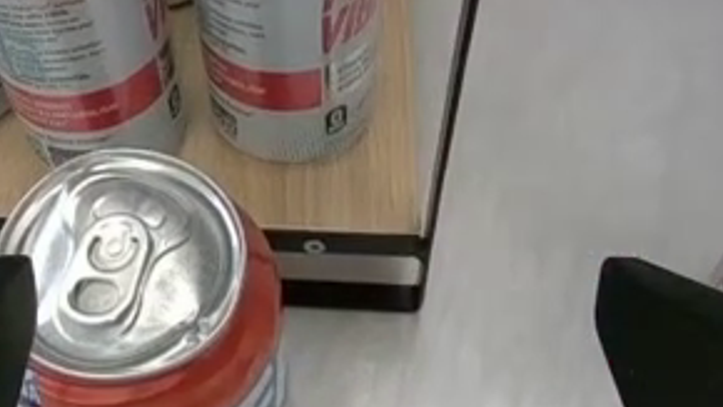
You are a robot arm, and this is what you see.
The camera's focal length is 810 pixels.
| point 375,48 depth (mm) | 249 |
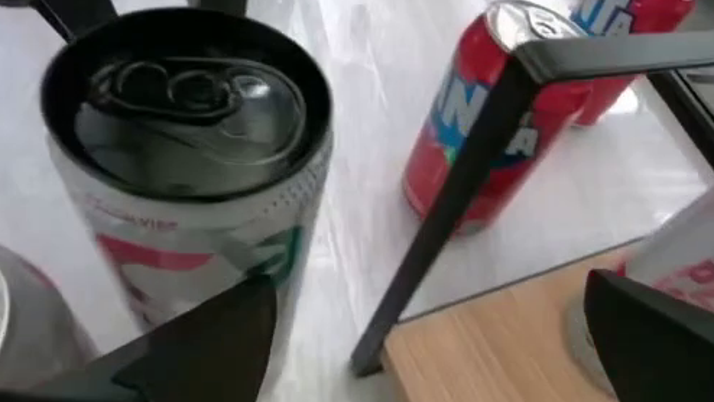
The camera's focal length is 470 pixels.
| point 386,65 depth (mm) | 375 |
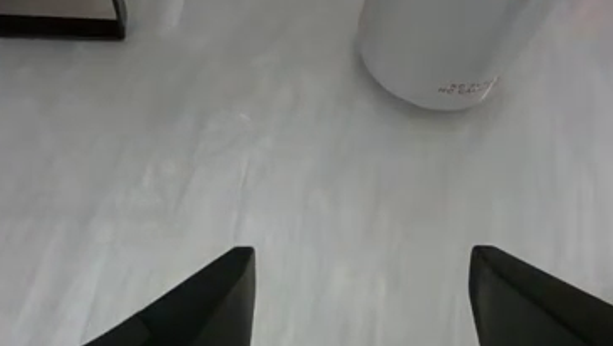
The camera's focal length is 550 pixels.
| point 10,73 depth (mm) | 207 |
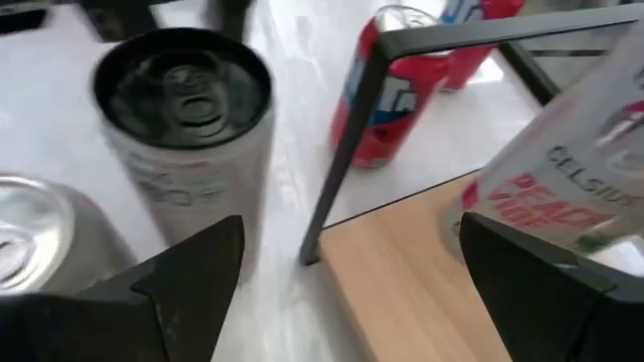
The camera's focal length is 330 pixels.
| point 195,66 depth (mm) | 122 |
